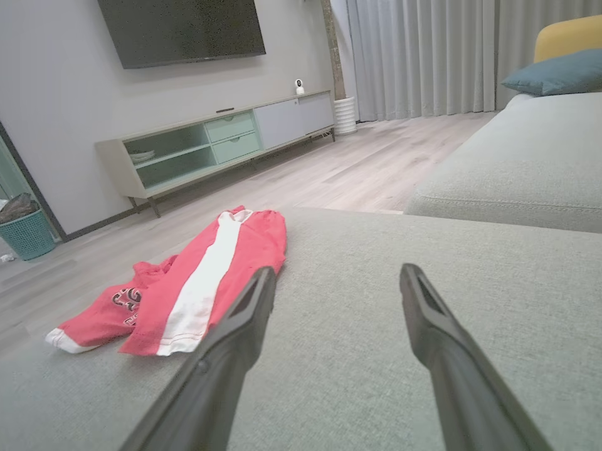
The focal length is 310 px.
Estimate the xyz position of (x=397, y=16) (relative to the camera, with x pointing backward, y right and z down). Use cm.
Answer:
(-339.7, 104.5, -226.8)

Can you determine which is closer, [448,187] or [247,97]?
[448,187]

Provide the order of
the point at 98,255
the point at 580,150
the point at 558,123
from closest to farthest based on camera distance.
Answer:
the point at 580,150 < the point at 558,123 < the point at 98,255

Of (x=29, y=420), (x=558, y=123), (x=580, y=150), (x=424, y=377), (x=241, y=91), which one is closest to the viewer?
(x=424, y=377)

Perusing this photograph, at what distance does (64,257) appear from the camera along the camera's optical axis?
5.931 feet

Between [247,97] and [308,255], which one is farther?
[247,97]

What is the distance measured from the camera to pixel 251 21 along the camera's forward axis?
106.31 inches

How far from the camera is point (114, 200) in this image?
2.188 meters

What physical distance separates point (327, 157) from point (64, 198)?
1.811m

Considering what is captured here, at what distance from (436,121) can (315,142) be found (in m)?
1.283

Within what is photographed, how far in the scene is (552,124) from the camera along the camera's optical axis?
72.8 cm

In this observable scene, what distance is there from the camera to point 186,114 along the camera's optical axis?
247.8cm

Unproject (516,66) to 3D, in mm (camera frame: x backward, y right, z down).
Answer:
(-2864, 2079, -1549)

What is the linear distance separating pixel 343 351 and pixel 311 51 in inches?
144.89

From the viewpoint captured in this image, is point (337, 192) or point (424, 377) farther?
point (337, 192)

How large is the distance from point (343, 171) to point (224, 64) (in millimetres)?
1395

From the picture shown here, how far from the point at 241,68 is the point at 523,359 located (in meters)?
3.033

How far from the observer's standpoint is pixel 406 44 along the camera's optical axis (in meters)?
3.450

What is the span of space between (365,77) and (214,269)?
13.511 feet

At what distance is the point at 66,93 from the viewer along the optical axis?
6.371 feet

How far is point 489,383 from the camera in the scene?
0.057m

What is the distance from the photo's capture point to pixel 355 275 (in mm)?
305

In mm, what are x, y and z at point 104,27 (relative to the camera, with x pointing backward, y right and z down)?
(-2038, -1187, -1197)
